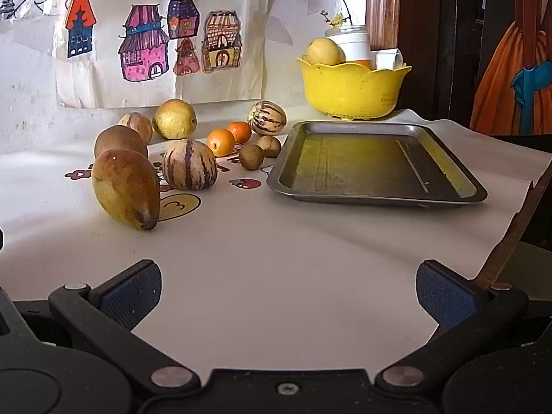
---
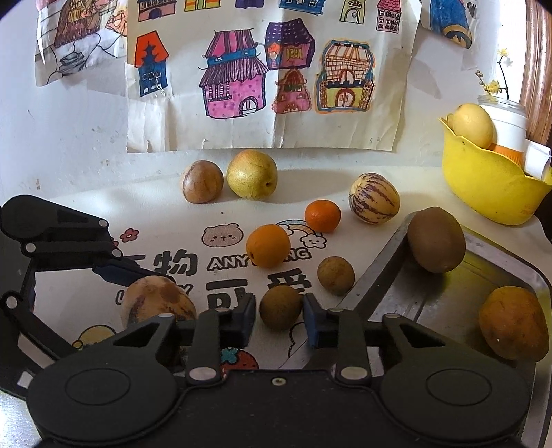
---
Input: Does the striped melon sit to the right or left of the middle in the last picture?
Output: right
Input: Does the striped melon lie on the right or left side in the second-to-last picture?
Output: left
